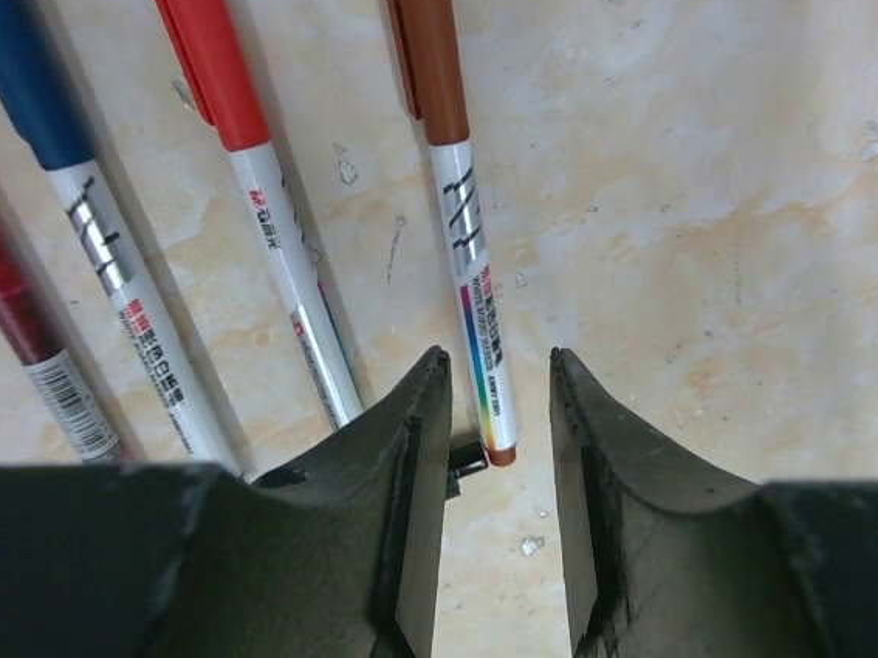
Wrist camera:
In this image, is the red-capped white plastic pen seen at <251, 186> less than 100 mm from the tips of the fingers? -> yes
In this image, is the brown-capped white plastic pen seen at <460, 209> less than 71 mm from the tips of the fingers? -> yes
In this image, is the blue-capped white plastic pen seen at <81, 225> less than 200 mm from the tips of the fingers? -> yes
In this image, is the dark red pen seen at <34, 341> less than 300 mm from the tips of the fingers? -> yes
